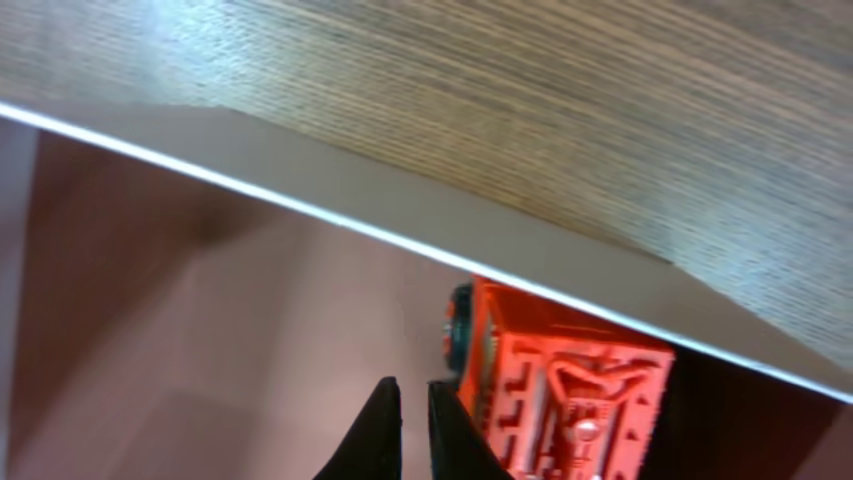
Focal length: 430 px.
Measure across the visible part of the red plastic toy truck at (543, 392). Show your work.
Physical span ~ 6.3 cm
Opposite edges: (448, 361), (652, 429)
Span in the image = sqrt((652 - 448)**2 + (429 - 361)**2) = 215 px
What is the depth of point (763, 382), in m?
0.117
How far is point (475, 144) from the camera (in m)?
0.162
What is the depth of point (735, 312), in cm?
12.0
